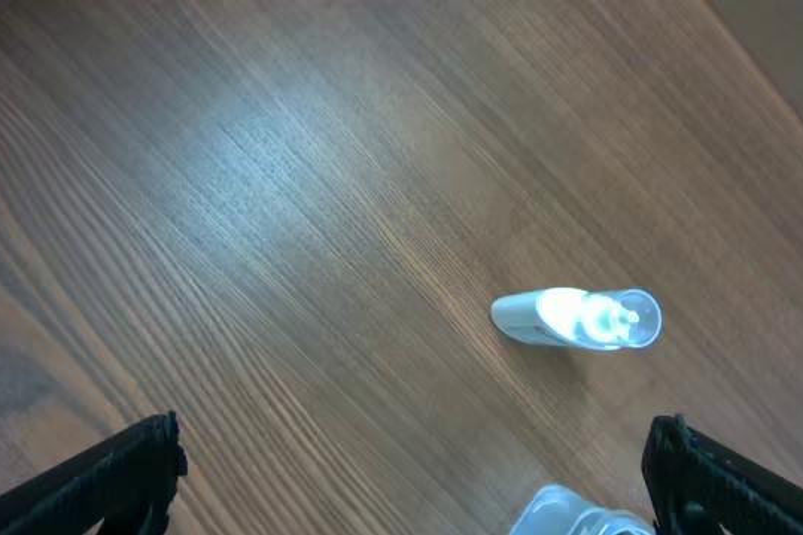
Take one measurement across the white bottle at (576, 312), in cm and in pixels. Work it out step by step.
True span ≈ 3.3 cm
Opposite edges: (575, 346), (577, 289)
Span in pixels = √((577 − 575)² + (346 − 289)²) = 57 px
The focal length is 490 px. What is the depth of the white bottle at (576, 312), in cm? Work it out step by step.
Depth = focal length × true span / span in pixels = 490 × 3.3 / 57 = 28.4 cm
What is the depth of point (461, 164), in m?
0.389
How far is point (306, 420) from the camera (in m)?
0.344
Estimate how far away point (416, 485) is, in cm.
35.2
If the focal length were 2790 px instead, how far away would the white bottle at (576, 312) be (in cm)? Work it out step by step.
Depth = focal length × true span / span in pixels = 2790 × 3.3 / 57 = 161.5 cm
